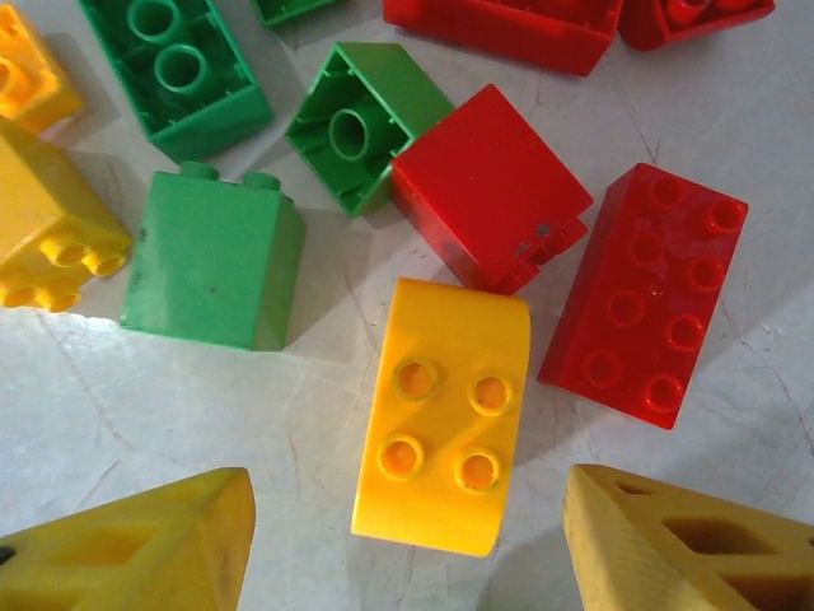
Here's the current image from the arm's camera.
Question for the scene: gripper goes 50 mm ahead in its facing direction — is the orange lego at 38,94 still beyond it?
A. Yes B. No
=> A. Yes
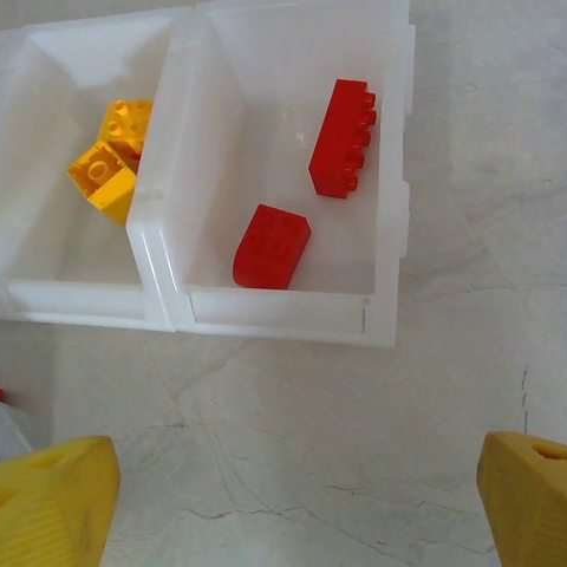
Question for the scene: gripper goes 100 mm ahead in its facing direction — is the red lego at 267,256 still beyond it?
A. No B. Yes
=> B. Yes
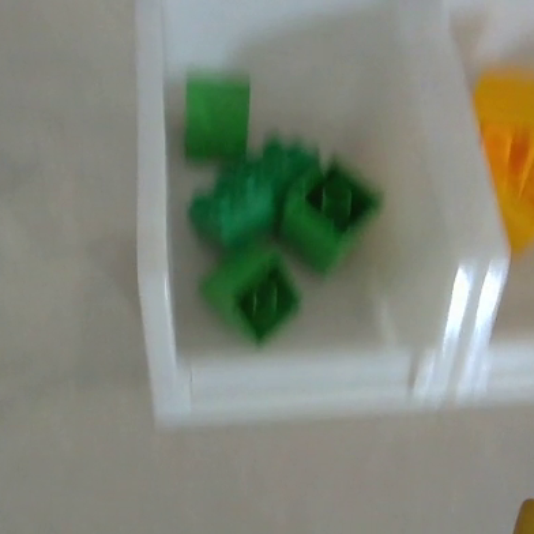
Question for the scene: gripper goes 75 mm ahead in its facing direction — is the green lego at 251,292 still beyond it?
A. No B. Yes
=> B. Yes
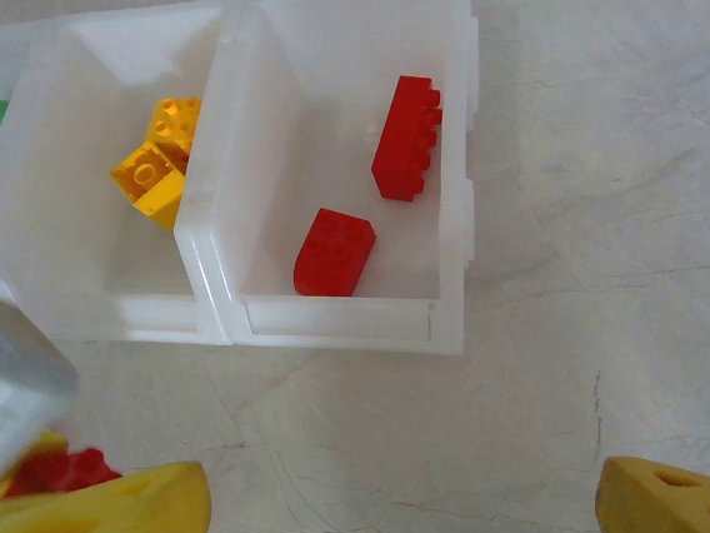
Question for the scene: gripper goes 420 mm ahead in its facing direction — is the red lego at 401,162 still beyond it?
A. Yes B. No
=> B. No
